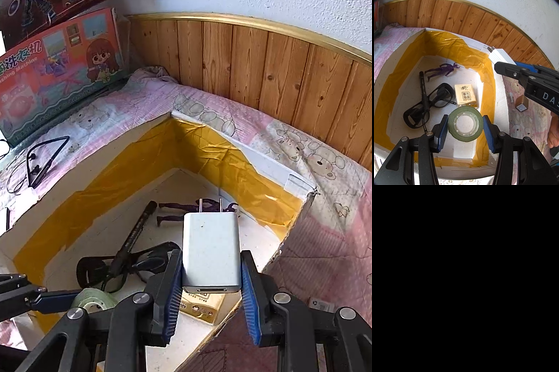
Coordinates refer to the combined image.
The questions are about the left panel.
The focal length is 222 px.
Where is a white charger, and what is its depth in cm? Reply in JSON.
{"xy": [211, 254], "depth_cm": 11.1}
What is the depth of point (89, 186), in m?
0.257
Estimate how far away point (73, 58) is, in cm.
48.4
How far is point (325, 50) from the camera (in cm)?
30.5
